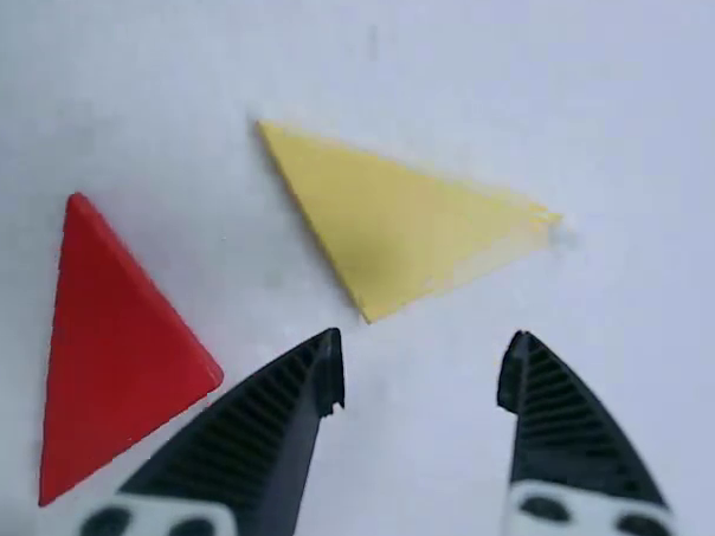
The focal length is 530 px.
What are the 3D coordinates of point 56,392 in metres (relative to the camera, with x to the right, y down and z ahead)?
(-0.090, 0.037, 0.163)

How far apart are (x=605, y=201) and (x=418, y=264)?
0.06 meters

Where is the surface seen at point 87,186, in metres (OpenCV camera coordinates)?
(-0.076, -0.023, 0.153)

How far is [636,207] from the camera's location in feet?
0.56

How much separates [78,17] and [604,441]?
0.16 meters

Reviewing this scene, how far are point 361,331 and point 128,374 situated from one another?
7.1 centimetres

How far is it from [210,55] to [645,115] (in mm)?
131

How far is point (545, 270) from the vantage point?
173mm

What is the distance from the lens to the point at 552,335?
0.586 feet

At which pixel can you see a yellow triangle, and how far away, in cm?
(395, 228), 16.2 cm

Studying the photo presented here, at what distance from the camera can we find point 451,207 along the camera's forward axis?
0.16m

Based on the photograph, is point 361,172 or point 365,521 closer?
point 361,172

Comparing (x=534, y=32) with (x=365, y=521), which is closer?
(x=534, y=32)

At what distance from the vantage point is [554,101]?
161mm

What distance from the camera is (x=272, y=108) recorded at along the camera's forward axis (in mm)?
153

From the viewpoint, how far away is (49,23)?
0.14m

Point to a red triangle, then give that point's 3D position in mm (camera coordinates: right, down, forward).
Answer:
(110,342), at (-73, 22, 160)

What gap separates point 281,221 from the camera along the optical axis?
160 mm
